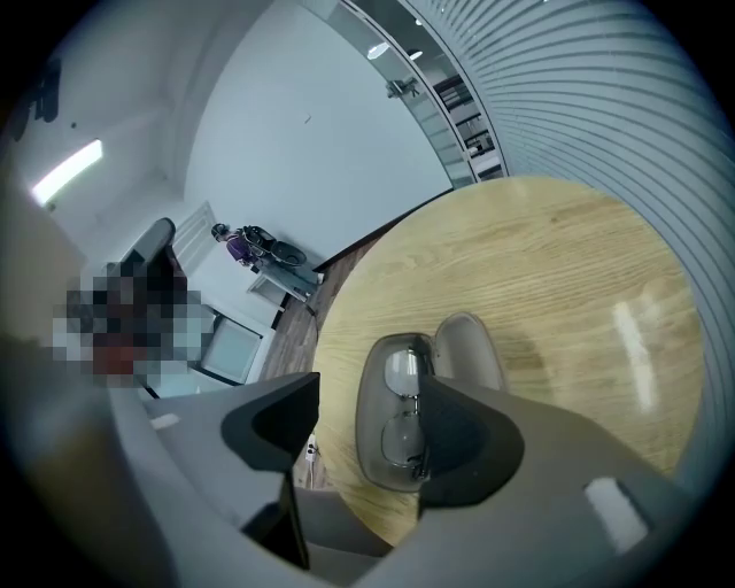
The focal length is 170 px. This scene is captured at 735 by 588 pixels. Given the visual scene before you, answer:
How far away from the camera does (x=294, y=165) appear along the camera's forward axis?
1.503 metres

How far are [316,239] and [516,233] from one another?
2.372 m

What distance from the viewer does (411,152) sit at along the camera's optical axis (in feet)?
4.273

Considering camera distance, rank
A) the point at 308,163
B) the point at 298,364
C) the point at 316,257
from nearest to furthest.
the point at 308,163
the point at 298,364
the point at 316,257

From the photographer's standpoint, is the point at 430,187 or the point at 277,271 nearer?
the point at 430,187

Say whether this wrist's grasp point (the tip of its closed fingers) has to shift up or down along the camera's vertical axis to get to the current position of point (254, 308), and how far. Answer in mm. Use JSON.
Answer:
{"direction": "down", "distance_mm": 246}

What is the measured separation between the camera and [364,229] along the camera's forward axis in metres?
2.038

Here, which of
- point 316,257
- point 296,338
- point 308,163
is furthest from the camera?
point 316,257

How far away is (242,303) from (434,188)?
3.238 metres

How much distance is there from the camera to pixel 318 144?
131.6 centimetres

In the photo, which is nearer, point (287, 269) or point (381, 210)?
point (381, 210)

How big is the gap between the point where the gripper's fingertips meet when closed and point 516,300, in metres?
0.194

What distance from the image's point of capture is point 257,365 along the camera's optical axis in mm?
2425

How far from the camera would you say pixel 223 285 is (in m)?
2.360

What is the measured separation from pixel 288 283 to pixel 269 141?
1.690 meters

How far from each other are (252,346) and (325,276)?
1798mm

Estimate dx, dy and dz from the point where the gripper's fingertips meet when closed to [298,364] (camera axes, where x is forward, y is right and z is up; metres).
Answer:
(1.692, -0.809, -0.780)

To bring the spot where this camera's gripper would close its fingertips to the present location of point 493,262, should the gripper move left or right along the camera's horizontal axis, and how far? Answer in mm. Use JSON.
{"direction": "right", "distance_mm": 179}

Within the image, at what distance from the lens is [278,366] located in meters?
2.068

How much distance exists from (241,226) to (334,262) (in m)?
1.591

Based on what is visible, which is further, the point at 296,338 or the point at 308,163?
the point at 296,338

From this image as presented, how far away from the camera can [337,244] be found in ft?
7.509

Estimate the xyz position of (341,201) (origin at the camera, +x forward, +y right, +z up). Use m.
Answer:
(1.789, -0.315, 0.999)

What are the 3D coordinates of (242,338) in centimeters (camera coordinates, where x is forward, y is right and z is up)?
(248.4, -213.8, -79.1)

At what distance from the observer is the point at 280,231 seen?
223.6 centimetres

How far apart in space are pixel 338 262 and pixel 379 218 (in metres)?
0.884

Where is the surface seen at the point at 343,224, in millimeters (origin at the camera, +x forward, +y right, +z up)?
(2031, -319, 818)
